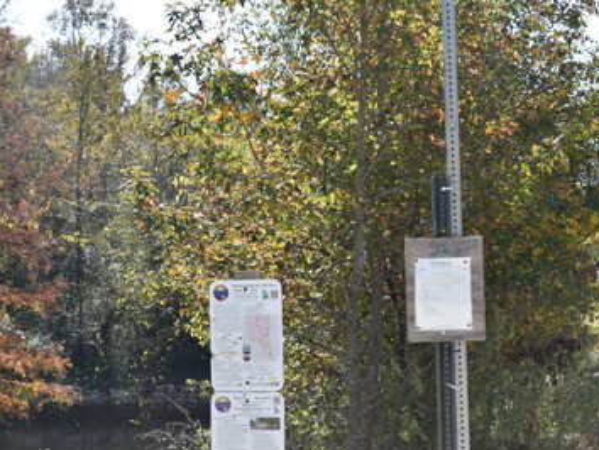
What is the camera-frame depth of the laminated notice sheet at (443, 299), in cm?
514.8
